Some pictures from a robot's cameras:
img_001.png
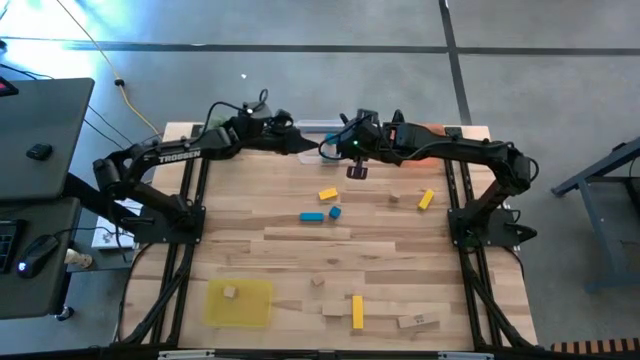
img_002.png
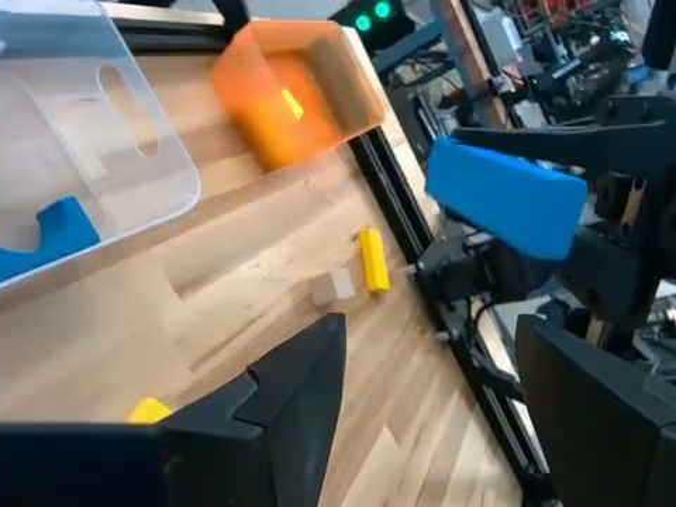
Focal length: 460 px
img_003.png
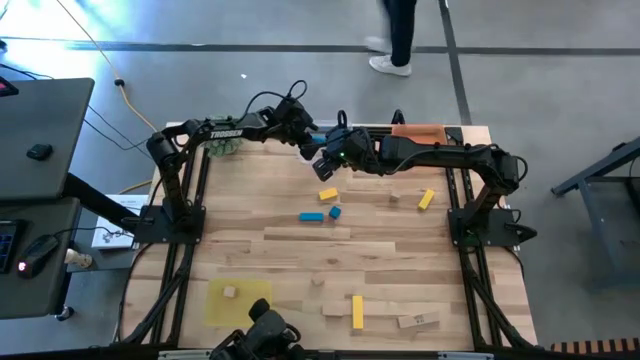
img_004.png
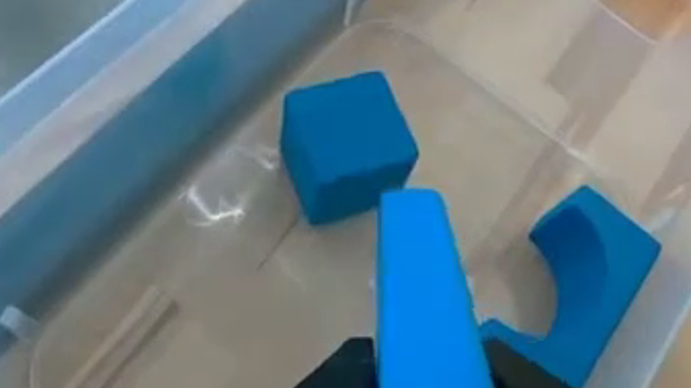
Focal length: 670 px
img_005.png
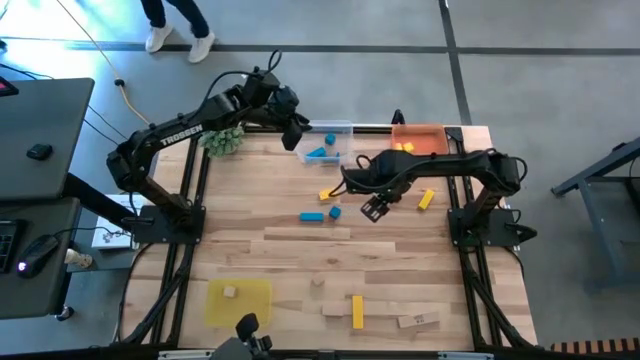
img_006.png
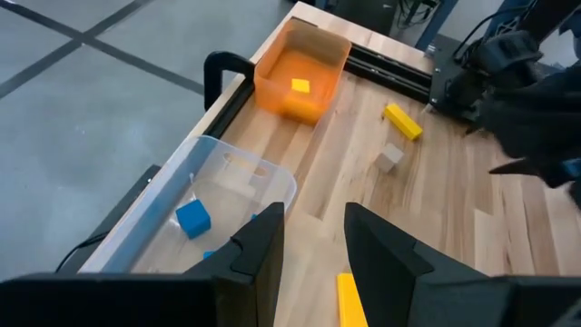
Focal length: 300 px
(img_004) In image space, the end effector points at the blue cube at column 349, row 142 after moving up.
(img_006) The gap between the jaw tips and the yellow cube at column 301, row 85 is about 41.3 centimetres.
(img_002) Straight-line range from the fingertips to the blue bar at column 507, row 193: 6.8 centimetres.
